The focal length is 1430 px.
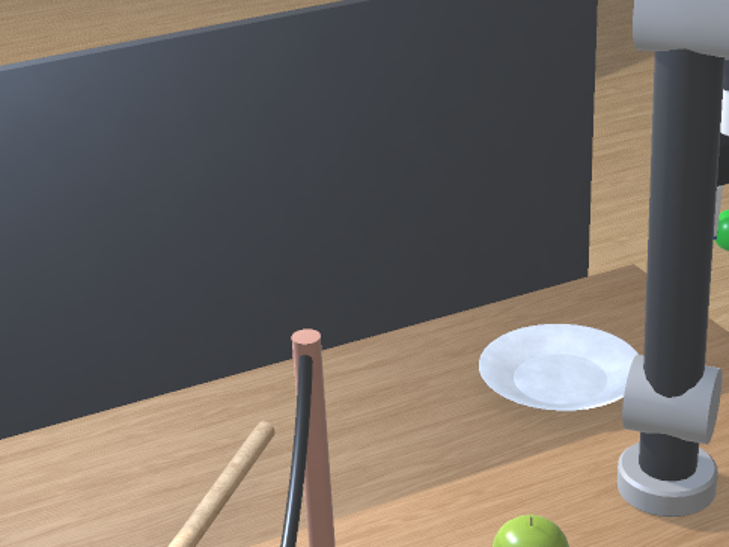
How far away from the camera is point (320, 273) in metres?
2.069

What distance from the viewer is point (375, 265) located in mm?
2105

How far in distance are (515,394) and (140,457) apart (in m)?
0.478

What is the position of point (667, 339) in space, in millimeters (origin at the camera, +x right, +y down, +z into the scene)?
(320, 70, 1515)

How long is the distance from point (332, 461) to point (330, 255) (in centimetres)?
42.0

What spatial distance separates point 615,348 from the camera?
6.212 feet

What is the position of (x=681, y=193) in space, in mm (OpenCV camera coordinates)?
(312, -78, 1416)

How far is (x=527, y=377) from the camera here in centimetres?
186.7

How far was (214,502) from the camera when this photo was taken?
1.630m

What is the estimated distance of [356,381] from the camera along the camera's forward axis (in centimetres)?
188.3

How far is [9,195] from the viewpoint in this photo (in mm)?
1816

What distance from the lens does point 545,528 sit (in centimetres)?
148.5

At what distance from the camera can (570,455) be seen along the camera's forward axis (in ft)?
5.637

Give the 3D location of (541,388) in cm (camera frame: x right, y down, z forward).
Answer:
(22.7, 14.7, 184.3)

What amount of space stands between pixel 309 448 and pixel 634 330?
0.714 metres
